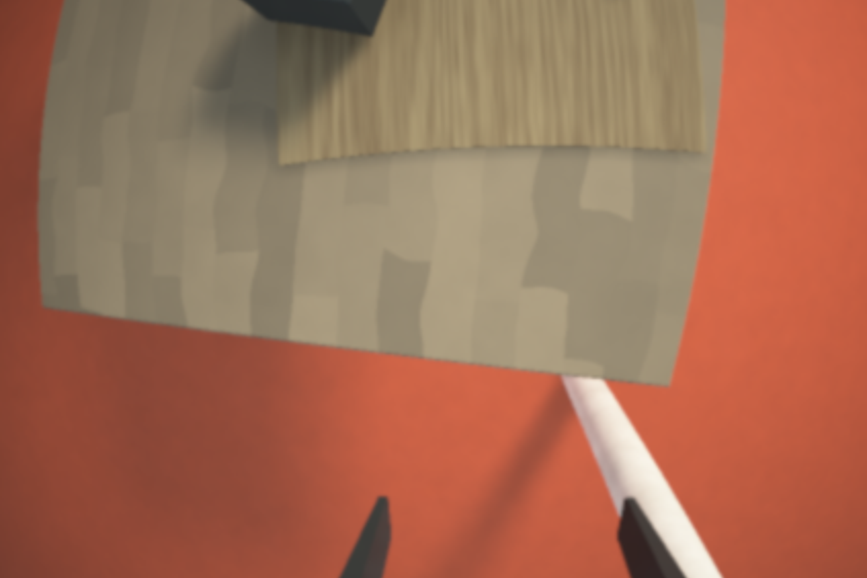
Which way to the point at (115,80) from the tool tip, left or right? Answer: Left, that's it.
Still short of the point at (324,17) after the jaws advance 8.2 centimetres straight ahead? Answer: Yep.
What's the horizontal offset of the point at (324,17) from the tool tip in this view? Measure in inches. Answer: It comes to 4.1 inches to the left.
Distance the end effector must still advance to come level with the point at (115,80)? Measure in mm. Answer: 199 millimetres in the pointing direction.
